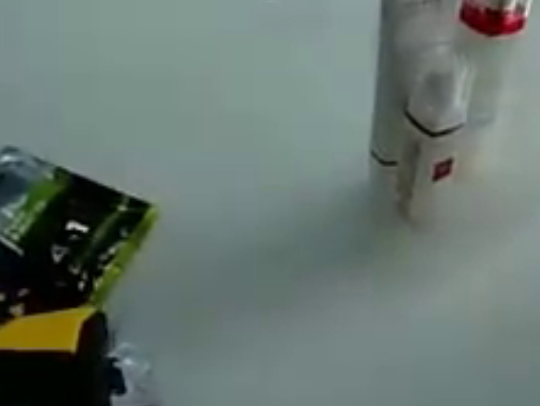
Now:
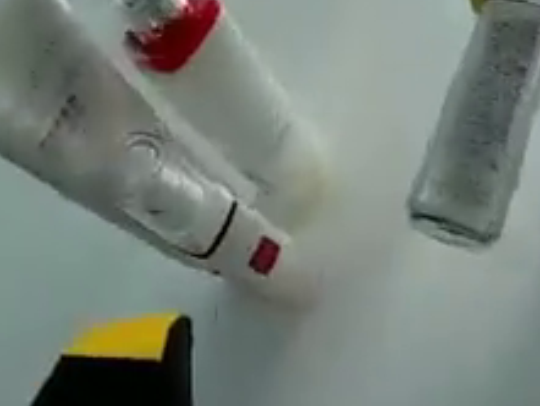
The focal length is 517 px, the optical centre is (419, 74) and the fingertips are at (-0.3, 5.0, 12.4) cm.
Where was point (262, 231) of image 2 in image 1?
[453, 155]
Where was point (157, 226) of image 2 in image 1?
[420, 94]
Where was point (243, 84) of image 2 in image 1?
[499, 74]
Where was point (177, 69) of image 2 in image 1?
[481, 34]
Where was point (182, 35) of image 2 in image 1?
[495, 21]
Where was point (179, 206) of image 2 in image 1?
[446, 95]
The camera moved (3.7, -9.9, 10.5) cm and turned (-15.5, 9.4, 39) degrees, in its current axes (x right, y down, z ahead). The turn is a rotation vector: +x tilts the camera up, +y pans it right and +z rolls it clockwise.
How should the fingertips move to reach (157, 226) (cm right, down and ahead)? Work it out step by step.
In image 1: (420, 94)
Lens distortion: too large to triangulate
Estimated depth ≈ 16.0 cm
Right of the camera ≈ -9.2 cm
Down from the camera ≈ 5.4 cm
From the fingertips = (right, down, depth) − fingertips = (-9.2, 5.4, 16.0) − (-0.3, 5.0, 12.4) = (-8.9, 0.4, 3.6) cm
Between the fingers? no
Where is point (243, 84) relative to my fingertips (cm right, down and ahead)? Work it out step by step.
In image 1: (499, 74)
Lens distortion: small
Without the rotation = (499, 74) rotated by (15.5, -9.4, -39) degrees = (355, -83)
Disparity in y = -83 − 84 = -167 px
Pixels from centre = -83 − 74 = -157 px
Depth = (focal length × move down − pixels from centre × move ahead) / disparity = (517 × (-9.9) − (-157) × 10.5) / (-167) = (-5118.3 − (-1648.5)) / (-167) = -3469.8 / (-167) = 20.8 cm
Right of the camera ≈ -7.4 cm
Down from the camera ≈ 0.4 cm
From the fingertips = (right, down, depth) − fingertips = (-7.4, 0.4, 20.8) − (-0.3, 5.0, 12.4) = (-7.1, -4.6, 8.4) cm
Between the fingers? no
